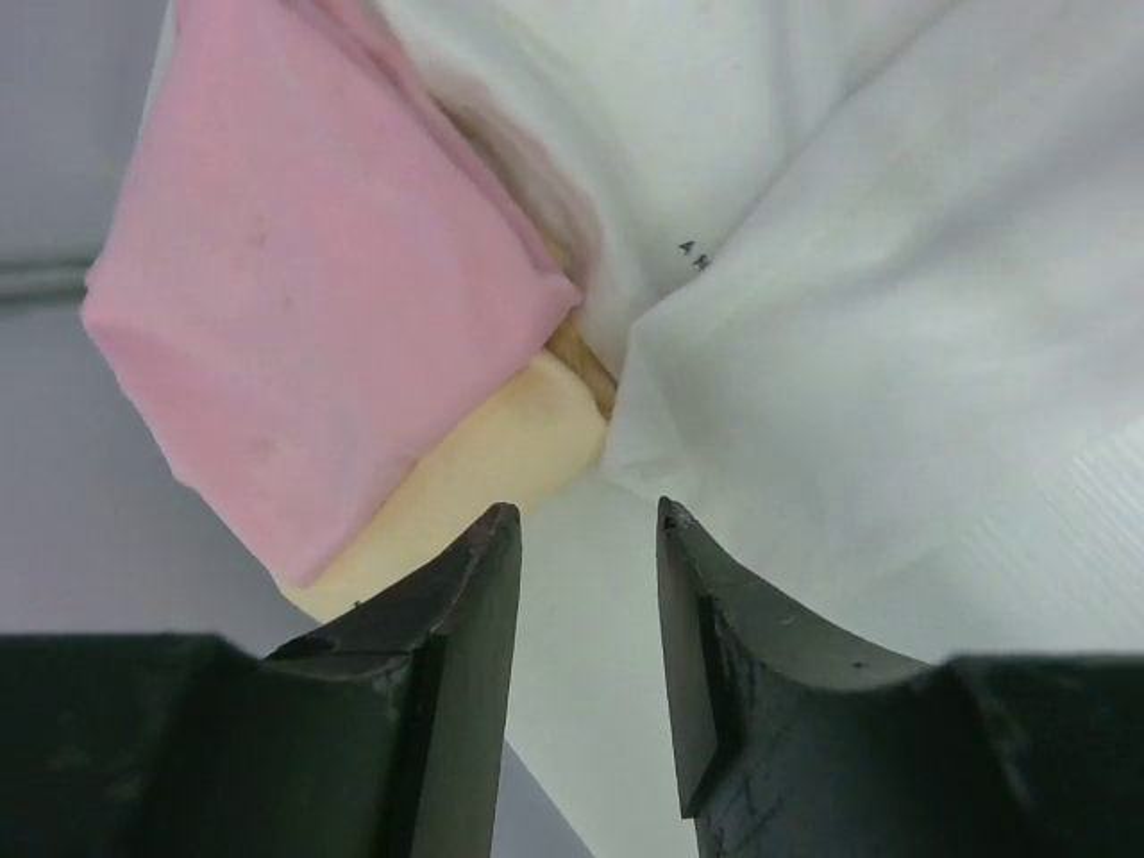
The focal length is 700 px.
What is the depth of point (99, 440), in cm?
44.5
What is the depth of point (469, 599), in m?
0.092
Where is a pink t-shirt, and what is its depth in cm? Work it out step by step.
Position in the image: (319, 281)
Edges: (150, 118), (454, 423)
Span in pixels = sqrt((454 - 150)^2 + (423 - 118)^2) = 431 px
Real span: about 18.6 cm
Depth = focal length * real span / span in pixels = 700 * 18.6 / 431 = 30.2 cm
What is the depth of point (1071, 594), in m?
0.226
